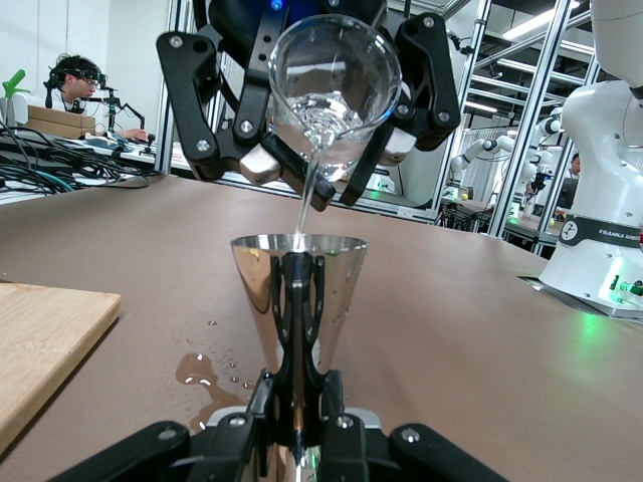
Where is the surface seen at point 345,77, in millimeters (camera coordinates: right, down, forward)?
(10, -81, 188)

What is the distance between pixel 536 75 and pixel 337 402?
4.877ft

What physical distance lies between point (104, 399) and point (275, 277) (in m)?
0.186

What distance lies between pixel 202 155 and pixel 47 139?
1044mm

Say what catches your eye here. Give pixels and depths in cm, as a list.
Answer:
- jigger [298, 291]: 11.5 cm

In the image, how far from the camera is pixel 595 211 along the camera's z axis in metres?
0.685

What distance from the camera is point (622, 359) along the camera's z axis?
1.533 ft

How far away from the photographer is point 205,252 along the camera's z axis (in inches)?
21.91

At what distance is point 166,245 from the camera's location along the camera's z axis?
21.73 inches

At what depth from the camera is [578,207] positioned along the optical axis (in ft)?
2.344

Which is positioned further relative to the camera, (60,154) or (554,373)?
(60,154)

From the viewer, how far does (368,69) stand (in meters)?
0.183

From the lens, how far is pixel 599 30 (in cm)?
49.3

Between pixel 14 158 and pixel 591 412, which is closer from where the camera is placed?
pixel 591 412

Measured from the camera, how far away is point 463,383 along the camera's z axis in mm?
339

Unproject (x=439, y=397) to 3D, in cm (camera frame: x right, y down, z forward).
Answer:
(9.1, 12.1, 30.9)

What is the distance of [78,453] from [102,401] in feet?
0.136

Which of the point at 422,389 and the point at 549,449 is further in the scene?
the point at 422,389
